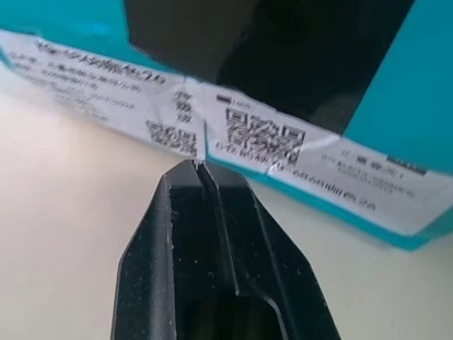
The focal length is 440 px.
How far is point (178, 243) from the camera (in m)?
0.066
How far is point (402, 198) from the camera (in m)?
0.102
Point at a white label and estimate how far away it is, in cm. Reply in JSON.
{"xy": [398, 196], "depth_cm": 10.2}
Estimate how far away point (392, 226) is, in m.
0.114
